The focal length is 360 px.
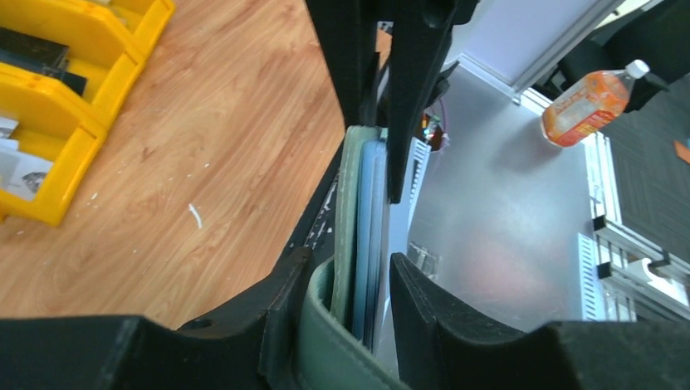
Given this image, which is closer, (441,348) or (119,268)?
(441,348)

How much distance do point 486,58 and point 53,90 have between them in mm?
782

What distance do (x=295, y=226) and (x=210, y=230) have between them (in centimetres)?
10.1

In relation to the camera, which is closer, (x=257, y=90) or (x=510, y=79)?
(x=257, y=90)

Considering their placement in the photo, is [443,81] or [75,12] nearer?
[75,12]

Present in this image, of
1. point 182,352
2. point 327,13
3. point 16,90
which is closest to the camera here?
point 182,352

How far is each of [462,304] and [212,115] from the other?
1.538 feet

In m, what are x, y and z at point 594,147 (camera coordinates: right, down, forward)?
(0.570, -0.109, 0.802)

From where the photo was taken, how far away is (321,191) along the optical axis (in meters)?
0.494

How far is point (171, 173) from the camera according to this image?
16.82 inches

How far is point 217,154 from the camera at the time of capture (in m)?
0.459

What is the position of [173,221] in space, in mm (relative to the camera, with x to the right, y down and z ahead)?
(-193, 29, 404)

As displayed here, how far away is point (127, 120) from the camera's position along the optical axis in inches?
17.12

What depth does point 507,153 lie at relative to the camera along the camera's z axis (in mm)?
681

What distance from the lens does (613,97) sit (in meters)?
0.660

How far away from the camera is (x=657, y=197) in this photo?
2.364m

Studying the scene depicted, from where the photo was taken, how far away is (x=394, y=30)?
105mm

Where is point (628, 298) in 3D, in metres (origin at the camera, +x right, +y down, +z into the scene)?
(0.513, 0.187, 0.631)

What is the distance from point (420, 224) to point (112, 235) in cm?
38.7

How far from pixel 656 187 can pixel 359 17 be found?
3146 millimetres

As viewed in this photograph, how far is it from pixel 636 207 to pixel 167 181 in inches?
107.54

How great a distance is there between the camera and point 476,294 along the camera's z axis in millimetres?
511

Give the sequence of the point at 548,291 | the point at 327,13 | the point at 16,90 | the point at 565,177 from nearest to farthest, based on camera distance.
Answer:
1. the point at 327,13
2. the point at 16,90
3. the point at 548,291
4. the point at 565,177
